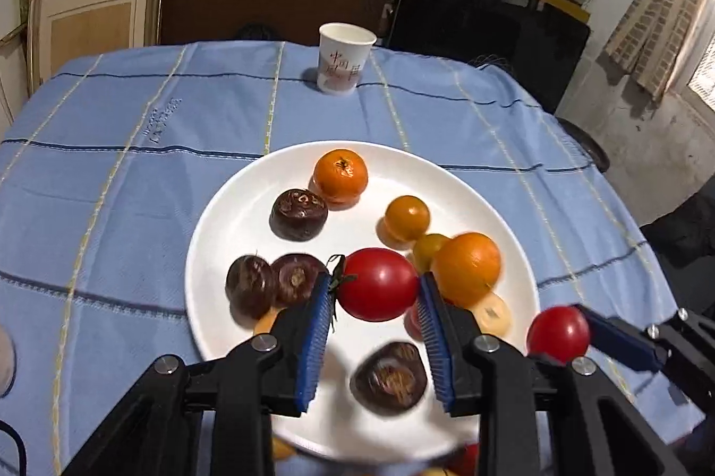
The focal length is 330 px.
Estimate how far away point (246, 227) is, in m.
0.224
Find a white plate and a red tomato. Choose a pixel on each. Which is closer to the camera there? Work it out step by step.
White plate: pixel (252, 197), depth ≈ 23.6 cm
Red tomato: pixel (377, 285), depth ≈ 11.1 cm
Comparison: 11.1 < 23.6
Answer: red tomato
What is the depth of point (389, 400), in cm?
16.1
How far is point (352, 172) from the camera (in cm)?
26.0
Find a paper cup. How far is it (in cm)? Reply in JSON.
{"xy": [346, 66], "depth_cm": 37.8}
